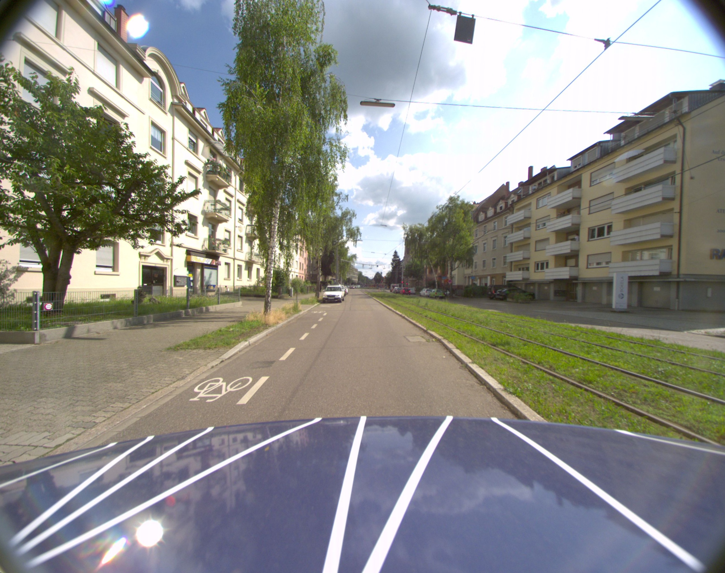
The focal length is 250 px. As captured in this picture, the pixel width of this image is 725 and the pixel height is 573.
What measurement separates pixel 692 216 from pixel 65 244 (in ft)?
114

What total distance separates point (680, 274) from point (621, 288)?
504 cm

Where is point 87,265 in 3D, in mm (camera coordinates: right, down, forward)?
(-13121, -1126, 12065)

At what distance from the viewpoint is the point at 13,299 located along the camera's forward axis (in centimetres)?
951

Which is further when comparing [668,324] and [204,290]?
[204,290]

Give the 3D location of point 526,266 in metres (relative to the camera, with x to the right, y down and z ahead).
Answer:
(23.50, -3.32, 36.83)

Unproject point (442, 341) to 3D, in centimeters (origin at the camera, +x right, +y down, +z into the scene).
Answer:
(219, 146, 713)

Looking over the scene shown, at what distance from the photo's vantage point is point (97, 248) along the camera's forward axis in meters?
8.45

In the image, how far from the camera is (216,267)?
23.2 metres

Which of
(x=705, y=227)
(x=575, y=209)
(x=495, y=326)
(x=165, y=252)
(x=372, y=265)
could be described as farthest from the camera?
(x=372, y=265)

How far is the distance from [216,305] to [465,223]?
32.4 metres

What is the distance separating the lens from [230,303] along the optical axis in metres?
14.3

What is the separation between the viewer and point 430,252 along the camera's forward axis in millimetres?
44758

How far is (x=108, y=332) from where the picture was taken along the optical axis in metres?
7.07

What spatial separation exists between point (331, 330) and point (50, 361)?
6.67m

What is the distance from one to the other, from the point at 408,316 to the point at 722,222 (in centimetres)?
2568

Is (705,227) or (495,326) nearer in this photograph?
(495,326)

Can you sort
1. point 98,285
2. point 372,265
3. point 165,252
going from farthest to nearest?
point 372,265, point 165,252, point 98,285

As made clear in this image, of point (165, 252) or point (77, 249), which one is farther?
point (165, 252)

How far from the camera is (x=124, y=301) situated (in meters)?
11.8

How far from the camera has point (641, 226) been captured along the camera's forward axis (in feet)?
72.5

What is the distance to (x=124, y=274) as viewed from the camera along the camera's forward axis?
46.4ft

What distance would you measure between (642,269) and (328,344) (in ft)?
88.7
